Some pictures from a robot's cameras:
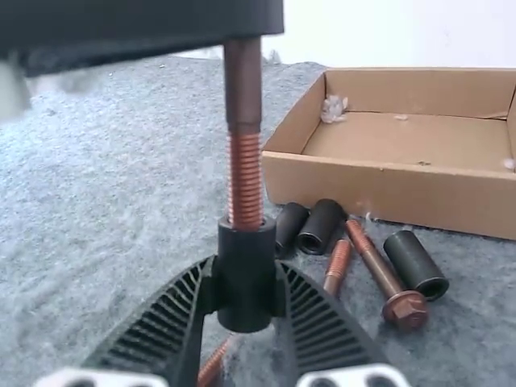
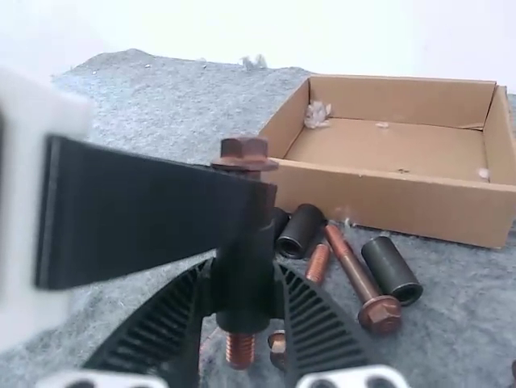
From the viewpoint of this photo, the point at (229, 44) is 520 mm away.
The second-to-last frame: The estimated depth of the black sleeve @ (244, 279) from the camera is 115 mm.
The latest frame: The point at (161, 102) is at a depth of 444 mm.
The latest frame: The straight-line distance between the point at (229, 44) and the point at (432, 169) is 365 mm.
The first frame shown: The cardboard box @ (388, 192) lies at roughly 205 mm from the camera.
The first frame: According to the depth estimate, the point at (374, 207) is 218 mm from the camera.
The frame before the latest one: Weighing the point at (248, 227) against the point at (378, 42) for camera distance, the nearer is the point at (248, 227).
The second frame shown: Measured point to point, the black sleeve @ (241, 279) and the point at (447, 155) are 227 mm apart.
